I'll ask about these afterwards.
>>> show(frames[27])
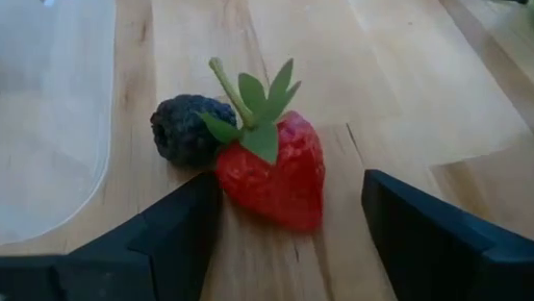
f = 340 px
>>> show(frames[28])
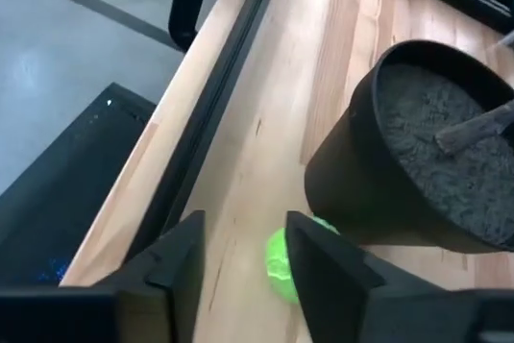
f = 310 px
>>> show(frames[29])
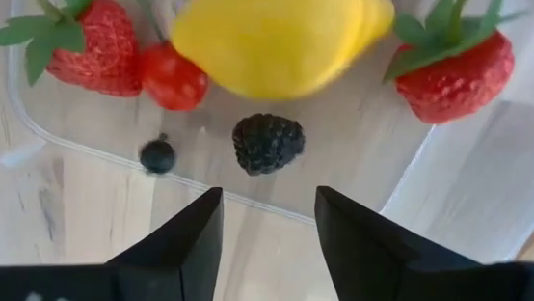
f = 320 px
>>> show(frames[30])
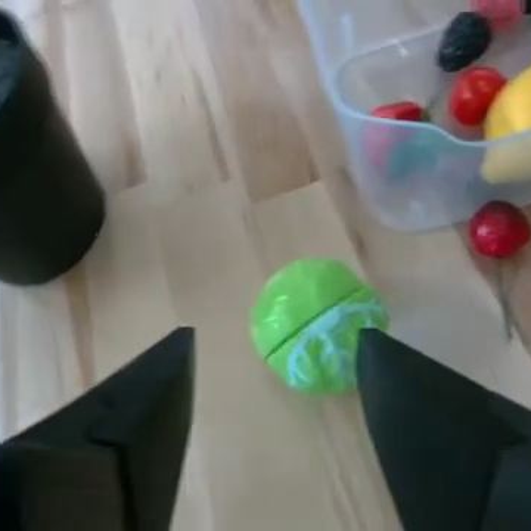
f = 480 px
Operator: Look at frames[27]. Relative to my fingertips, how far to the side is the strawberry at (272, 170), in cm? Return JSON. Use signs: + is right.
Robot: {"right_cm": -0.8}
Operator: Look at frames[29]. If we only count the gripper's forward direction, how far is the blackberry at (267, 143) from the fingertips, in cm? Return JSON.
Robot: {"answer_cm": 1.9}
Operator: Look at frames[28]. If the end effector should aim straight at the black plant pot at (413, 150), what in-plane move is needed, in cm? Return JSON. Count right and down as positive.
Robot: {"right_cm": 8.7, "down_cm": -1.2}
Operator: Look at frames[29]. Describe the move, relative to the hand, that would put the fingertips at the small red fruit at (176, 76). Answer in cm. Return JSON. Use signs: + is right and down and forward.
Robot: {"right_cm": -3.5, "down_cm": -4.0, "forward_cm": 2.0}
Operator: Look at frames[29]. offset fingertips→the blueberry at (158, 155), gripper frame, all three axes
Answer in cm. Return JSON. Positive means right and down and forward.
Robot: {"right_cm": -4.9, "down_cm": -0.3, "forward_cm": 3.4}
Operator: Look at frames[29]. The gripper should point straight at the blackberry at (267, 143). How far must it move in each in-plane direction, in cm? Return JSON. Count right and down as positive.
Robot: {"right_cm": -0.2, "down_cm": -1.4}
